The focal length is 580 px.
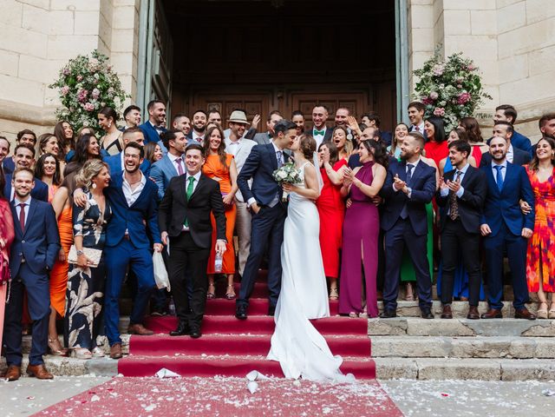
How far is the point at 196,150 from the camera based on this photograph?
6102mm

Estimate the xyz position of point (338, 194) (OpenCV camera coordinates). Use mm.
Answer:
(742, -174, 6984)

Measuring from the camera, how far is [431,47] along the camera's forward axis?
10258mm

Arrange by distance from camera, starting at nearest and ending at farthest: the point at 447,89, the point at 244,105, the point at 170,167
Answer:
the point at 170,167
the point at 447,89
the point at 244,105

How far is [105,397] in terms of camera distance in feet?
15.5

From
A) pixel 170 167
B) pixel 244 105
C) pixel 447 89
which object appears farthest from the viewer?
pixel 244 105

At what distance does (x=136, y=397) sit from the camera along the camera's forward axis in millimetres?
4723

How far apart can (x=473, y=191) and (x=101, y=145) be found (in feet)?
15.9

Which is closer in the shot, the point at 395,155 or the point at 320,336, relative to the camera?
the point at 320,336

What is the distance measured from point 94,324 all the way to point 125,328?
45cm

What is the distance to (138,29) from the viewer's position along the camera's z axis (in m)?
10.7

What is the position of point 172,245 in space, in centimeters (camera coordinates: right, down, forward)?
(-109, 38, 594)

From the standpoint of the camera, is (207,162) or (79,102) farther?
(79,102)

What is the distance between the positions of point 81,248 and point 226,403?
2228 millimetres

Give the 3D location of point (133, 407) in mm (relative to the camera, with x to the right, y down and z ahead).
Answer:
(-1114, 1538, 4469)

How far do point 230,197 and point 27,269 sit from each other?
92.0 inches

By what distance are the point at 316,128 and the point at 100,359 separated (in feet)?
14.8

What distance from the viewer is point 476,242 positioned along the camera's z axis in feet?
20.7

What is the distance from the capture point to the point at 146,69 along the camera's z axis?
1039cm

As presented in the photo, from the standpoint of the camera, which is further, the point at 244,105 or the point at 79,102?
the point at 244,105

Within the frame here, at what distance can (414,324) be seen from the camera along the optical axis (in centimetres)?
609

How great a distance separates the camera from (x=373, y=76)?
1380 cm

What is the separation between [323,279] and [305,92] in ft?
27.9
